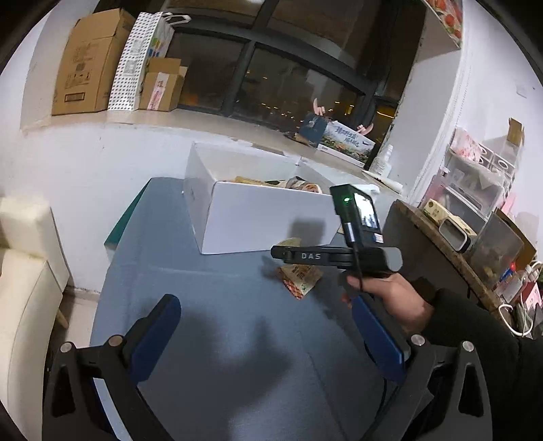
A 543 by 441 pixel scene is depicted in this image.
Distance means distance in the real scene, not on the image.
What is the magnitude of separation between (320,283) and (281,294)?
8.3 centimetres

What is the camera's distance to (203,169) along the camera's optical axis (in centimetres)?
28.3

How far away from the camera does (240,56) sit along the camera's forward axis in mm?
703

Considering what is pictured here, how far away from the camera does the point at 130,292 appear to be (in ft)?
0.673

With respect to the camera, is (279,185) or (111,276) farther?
(279,185)

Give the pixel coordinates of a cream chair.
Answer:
[24,271]

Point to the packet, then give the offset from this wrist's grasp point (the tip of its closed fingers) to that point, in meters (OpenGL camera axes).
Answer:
(300, 280), offset (0.050, -0.034, -0.179)

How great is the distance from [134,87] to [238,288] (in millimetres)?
734

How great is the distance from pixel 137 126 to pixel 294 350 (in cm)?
53.9

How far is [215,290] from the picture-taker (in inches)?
10.25

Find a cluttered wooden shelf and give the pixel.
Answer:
(443, 244)

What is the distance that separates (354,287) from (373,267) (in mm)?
33

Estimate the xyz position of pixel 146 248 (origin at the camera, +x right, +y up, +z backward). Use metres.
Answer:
(-0.178, -0.019, -0.271)

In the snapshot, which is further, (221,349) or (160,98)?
(160,98)

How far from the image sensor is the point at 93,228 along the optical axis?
1.577ft

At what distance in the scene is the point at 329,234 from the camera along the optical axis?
0.426 meters

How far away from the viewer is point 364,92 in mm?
898

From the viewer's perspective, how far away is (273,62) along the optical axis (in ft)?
2.492

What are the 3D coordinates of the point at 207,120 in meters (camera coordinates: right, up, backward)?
(-0.209, 0.395, -0.623)

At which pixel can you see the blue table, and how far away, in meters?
(204, 305), 0.235 meters

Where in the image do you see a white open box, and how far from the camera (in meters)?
[258, 210], 0.296 meters

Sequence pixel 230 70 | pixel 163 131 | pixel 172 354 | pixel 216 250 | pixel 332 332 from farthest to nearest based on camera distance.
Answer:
1. pixel 230 70
2. pixel 163 131
3. pixel 216 250
4. pixel 332 332
5. pixel 172 354
